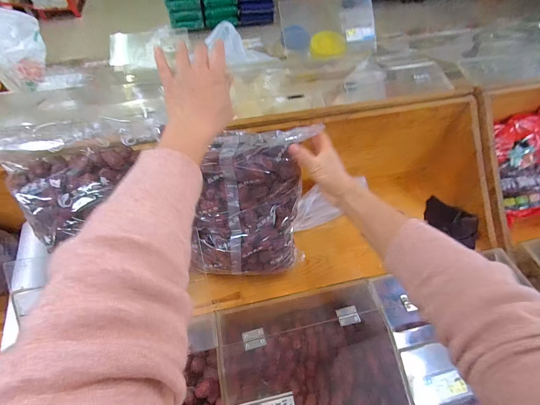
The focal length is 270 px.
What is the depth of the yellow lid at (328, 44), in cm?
87.3
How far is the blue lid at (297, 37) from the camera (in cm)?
96.8
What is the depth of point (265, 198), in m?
0.44
